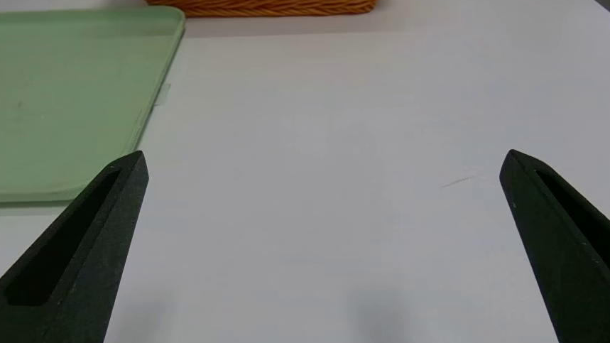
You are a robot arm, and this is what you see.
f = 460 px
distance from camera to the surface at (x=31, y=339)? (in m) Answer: about 0.063 m
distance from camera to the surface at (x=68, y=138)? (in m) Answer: about 0.302 m
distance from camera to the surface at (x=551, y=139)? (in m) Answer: about 0.298 m
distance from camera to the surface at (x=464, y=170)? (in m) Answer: about 0.276 m
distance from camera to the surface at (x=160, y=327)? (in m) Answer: about 0.198 m
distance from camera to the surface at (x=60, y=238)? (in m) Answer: about 0.083 m
